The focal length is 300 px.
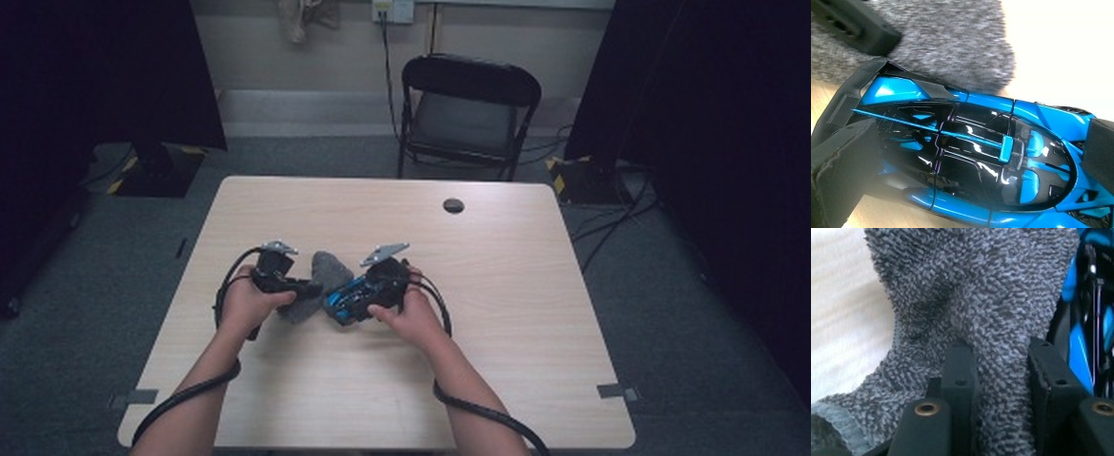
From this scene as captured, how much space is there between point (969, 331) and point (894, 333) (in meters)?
0.05

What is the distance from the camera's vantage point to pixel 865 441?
83 mm

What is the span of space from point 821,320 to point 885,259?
53 mm

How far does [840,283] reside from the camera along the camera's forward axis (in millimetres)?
140

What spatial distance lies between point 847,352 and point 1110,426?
10.6cm

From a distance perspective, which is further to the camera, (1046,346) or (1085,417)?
(1046,346)

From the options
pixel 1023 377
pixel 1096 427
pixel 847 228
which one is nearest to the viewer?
pixel 1096 427

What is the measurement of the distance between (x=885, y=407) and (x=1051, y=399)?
0.157 ft

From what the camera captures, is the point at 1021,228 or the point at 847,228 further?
the point at 847,228

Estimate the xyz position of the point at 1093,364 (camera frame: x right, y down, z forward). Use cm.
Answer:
(5.4, 0.9, 12.1)

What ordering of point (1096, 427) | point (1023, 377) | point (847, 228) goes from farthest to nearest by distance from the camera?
point (847, 228), point (1023, 377), point (1096, 427)

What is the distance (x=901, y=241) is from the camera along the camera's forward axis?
95 mm

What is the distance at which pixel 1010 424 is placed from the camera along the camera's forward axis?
0.259ft

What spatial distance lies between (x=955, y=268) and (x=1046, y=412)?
5.2cm

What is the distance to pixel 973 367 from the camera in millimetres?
82

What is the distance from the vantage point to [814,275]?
0.454ft

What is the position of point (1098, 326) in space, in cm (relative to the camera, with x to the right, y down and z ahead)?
(5.9, -0.7, 12.7)

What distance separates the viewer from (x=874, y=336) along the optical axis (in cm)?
13.4

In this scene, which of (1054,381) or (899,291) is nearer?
(1054,381)

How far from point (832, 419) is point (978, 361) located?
0.145ft

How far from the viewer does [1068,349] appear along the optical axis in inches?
4.83

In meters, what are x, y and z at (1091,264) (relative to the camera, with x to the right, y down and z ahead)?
(0.062, -0.037, 0.140)

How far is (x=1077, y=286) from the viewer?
13.5 cm
